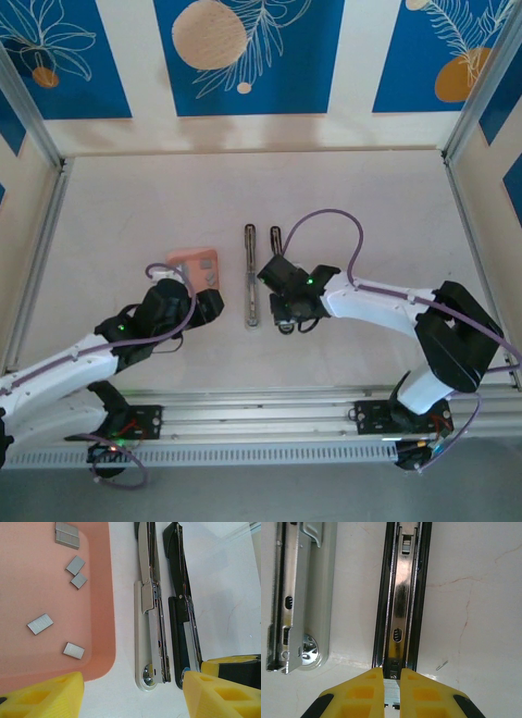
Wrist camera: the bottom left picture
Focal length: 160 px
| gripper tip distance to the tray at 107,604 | 9.1 cm. |
